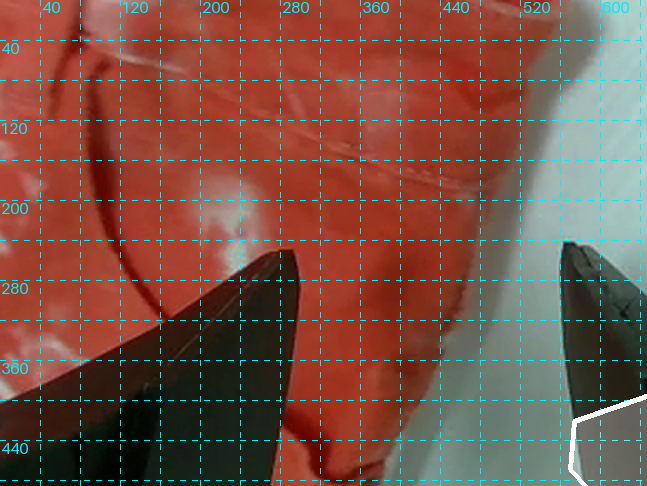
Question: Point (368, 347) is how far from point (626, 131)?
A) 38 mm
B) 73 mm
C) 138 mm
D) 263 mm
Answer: B) 73 mm

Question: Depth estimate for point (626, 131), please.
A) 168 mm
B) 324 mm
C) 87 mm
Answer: A) 168 mm

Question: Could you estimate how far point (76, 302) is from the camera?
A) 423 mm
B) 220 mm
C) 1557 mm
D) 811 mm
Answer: B) 220 mm

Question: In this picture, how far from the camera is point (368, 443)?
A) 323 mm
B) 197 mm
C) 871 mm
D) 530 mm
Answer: B) 197 mm

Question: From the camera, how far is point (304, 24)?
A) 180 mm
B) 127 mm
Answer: A) 180 mm

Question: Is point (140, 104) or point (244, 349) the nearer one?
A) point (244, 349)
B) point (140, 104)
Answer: A) point (244, 349)

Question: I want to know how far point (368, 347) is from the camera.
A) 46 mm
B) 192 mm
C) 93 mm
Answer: B) 192 mm

